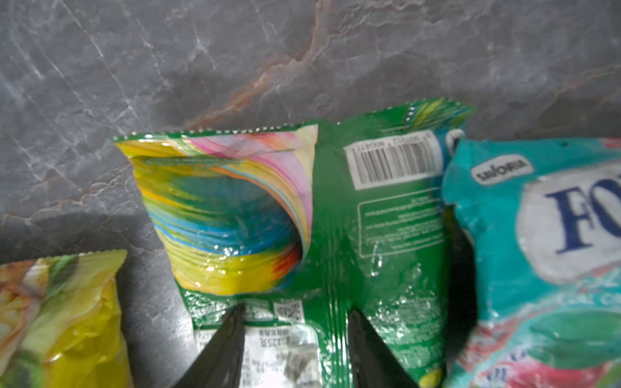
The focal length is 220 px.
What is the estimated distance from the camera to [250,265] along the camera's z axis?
8.1cm

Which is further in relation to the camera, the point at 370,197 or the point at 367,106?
the point at 367,106

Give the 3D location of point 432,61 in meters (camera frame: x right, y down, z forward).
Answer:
(0.063, -0.058, 0.101)

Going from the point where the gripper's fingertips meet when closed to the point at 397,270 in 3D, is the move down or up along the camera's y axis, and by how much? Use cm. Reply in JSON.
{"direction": "up", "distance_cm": 2.3}

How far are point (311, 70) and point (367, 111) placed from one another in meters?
0.03

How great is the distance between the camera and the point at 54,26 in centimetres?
8.8

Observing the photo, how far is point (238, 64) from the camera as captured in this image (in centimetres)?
9.5

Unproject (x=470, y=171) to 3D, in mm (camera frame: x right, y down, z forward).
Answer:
(67, -8, 83)

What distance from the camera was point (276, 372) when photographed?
3.62 inches

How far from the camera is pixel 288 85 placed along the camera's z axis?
0.324 ft

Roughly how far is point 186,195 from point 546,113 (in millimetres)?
174

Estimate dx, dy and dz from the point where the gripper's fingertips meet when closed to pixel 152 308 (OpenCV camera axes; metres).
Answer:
(-0.074, 0.005, 0.018)

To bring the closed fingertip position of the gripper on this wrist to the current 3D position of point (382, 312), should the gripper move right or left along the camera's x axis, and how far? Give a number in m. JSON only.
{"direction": "right", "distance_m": 0.035}

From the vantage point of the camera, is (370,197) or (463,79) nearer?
(370,197)

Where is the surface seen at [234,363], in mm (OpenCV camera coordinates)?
(-22, 56, 76)

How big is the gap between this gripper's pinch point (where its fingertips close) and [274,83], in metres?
0.10

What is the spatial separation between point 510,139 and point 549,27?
4.9 cm

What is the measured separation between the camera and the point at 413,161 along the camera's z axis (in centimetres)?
8.3

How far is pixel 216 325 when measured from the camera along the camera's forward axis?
0.290ft

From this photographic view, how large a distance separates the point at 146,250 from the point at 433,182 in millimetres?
133

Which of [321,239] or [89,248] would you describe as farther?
[89,248]

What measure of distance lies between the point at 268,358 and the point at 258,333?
0.47 inches

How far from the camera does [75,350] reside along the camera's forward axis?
0.09 m

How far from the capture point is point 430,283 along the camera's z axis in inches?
3.37

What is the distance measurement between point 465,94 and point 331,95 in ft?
0.22
